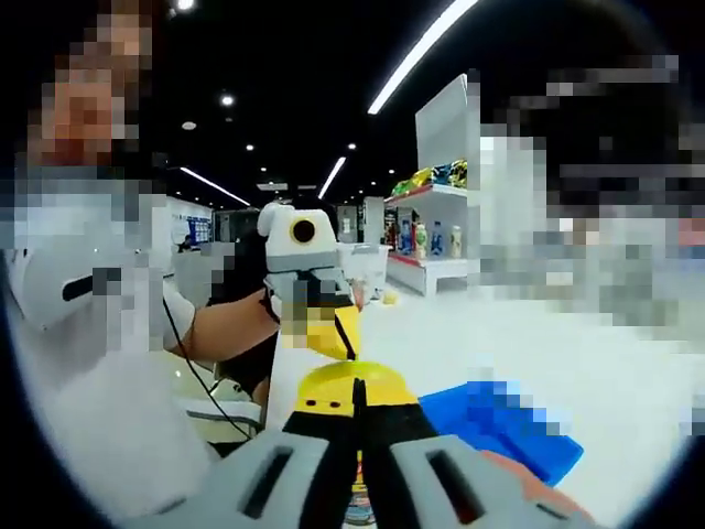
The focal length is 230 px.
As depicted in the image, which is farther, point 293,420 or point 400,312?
point 400,312

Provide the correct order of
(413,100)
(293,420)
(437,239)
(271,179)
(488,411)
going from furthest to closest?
(271,179) → (413,100) → (437,239) → (488,411) → (293,420)

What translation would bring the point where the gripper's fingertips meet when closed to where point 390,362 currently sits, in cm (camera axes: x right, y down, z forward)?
(5.0, 17.3, 40.1)

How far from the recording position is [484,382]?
0.311m

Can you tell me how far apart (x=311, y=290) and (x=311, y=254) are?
0.042m

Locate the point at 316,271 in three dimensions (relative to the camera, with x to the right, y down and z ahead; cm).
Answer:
(-5.2, 0.5, 24.9)

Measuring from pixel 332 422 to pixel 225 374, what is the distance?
1.004 m

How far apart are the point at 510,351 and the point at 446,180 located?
2.957 feet

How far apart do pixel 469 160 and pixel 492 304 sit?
796mm

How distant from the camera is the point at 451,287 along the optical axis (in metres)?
1.280

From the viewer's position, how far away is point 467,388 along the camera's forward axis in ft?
0.997

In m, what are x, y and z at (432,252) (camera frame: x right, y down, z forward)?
(0.428, -0.091, 1.438)

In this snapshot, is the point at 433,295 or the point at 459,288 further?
the point at 459,288

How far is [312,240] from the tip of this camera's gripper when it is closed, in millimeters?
154

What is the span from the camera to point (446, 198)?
1.159 meters

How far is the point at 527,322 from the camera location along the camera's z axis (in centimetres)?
68.3

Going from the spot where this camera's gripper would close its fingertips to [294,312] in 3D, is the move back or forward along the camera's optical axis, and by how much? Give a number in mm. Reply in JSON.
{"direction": "forward", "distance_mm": 69}

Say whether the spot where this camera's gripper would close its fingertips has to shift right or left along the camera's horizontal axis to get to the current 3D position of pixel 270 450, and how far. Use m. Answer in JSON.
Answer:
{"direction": "left", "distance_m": 0.038}

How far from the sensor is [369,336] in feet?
2.206

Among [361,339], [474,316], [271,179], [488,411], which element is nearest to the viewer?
[488,411]

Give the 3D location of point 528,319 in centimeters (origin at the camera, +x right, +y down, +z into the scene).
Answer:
(61.8, 19.6, 71.0)

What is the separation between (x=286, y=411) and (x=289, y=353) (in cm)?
23.0

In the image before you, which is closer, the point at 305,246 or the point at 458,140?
the point at 305,246

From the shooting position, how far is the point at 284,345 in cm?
60.3

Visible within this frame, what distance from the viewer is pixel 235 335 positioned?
1.065 ft

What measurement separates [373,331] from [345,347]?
1.847 feet

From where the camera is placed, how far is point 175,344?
27.3cm
